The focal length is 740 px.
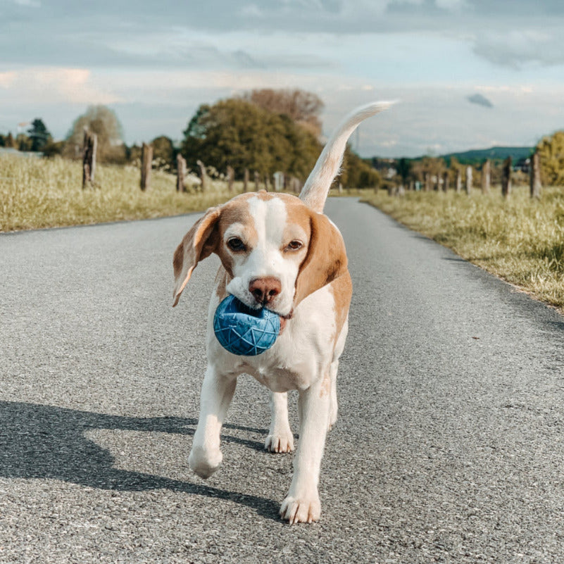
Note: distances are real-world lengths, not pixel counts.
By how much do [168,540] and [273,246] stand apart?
1074mm

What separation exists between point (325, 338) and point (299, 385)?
211mm

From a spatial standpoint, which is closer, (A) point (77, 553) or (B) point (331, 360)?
(A) point (77, 553)

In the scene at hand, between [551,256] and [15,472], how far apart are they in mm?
8685

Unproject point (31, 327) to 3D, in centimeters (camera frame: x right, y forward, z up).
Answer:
(-191, 564, -34)

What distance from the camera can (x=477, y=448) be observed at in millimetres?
3488

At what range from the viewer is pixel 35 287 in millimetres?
7270

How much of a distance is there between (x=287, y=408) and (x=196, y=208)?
2061 centimetres

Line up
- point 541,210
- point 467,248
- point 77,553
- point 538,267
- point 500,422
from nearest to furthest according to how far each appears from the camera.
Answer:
point 77,553 < point 500,422 < point 538,267 < point 467,248 < point 541,210

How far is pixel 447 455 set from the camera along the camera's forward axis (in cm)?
340

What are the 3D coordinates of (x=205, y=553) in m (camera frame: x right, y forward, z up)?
(-0.25, 2.42, -0.89)

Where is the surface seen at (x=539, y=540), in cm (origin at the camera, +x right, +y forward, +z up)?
(90, 259, -91)

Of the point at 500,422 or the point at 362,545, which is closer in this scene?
the point at 362,545

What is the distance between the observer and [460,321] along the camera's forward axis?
260 inches

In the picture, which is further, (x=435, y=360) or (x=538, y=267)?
(x=538, y=267)

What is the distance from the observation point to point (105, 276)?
27.0ft

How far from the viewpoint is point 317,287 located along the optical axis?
2.83 meters

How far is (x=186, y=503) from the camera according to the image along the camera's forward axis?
2.80 metres

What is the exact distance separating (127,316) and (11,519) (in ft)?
12.2

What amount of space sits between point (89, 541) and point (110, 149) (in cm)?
7210

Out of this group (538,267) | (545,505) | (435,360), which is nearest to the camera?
(545,505)

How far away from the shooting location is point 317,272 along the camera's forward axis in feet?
9.22

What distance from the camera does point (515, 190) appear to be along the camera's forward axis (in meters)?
33.1
